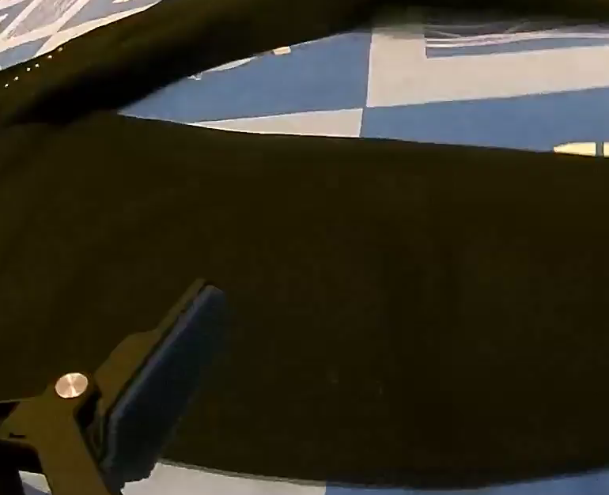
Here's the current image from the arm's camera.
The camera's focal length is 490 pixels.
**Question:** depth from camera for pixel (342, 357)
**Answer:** ~0.190 metres.

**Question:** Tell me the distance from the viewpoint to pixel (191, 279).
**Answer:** ~0.234 metres.

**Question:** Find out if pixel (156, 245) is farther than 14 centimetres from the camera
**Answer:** Yes.

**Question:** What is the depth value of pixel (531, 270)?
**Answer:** ~0.186 metres.

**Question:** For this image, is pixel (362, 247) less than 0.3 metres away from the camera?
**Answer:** Yes.

